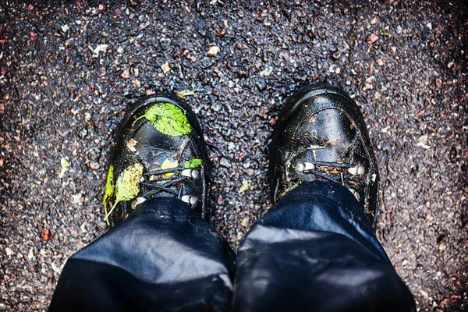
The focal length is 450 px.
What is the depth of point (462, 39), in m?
0.490
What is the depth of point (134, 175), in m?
0.468
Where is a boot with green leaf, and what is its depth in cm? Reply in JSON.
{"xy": [156, 157], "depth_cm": 47.0}
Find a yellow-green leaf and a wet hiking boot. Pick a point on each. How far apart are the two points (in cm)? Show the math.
Yellow-green leaf: pixel (126, 186), depth ≈ 46.8 cm
Wet hiking boot: pixel (324, 145), depth ≈ 46.7 cm
Difference in the image plane ≈ 20.9 cm
Depth difference = 46.8 − 46.7 = 0.1 cm
Total distance = √(difference in the image plane² + depth difference²) = √(20.9² + 0.1²) = 20.9 cm
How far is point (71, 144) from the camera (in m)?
0.483
